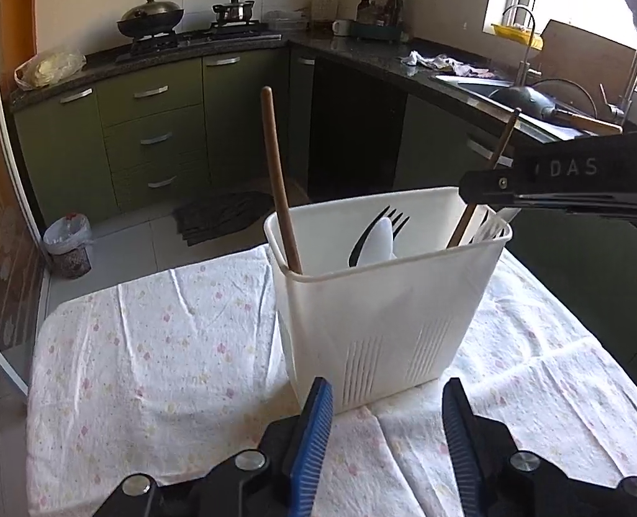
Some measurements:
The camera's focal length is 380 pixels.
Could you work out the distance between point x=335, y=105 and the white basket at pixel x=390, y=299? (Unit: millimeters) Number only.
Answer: 1273
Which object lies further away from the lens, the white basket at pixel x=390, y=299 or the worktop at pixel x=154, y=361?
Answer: worktop
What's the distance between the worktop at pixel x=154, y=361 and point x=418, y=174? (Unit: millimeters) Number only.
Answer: 868
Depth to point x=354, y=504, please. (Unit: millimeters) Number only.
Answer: 232
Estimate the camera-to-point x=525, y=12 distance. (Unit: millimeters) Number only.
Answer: 1159
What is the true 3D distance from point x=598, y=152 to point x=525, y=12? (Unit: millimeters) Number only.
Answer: 1620
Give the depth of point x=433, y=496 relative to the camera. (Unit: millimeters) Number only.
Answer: 232
